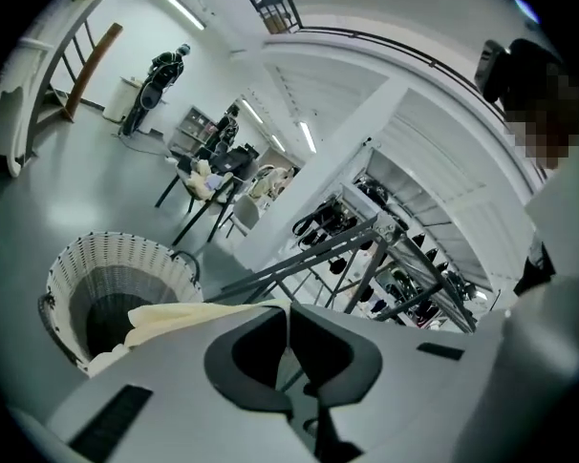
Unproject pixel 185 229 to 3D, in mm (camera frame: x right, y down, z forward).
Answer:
(-710, -12, 861)

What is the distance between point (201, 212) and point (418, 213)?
6.589 feet

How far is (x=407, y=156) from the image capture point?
72.79 inches

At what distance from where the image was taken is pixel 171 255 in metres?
0.380

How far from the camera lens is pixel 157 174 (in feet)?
4.248

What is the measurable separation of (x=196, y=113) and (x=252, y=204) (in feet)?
11.202

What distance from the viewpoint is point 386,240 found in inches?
12.82

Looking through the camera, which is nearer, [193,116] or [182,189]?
[182,189]

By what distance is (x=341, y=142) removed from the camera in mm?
1002

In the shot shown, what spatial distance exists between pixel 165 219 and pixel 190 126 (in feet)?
10.956

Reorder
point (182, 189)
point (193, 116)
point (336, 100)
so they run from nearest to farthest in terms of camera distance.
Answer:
1. point (182, 189)
2. point (336, 100)
3. point (193, 116)

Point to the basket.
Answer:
(124, 258)

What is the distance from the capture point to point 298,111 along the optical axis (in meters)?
3.122

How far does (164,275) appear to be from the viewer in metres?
0.395

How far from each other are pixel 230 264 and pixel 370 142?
1.591m

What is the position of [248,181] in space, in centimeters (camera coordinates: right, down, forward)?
(-31.5, -38.7, 106.1)

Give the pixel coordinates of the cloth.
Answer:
(194,315)

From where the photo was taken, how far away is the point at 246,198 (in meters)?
1.400

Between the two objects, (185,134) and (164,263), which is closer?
(164,263)
